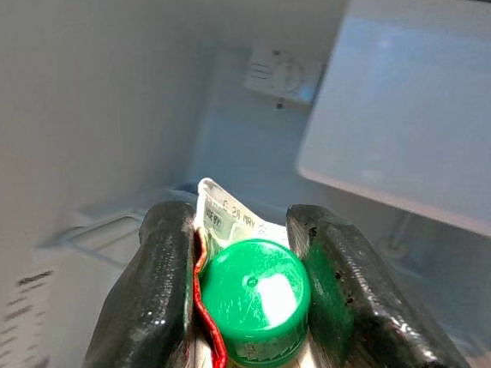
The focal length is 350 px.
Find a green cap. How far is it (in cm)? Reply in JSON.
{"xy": [256, 303], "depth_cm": 7.6}
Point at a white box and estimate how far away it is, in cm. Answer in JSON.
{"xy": [405, 111], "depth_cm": 17.2}
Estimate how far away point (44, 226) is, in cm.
24.9
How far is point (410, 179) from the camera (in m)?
0.176
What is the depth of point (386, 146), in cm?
17.7
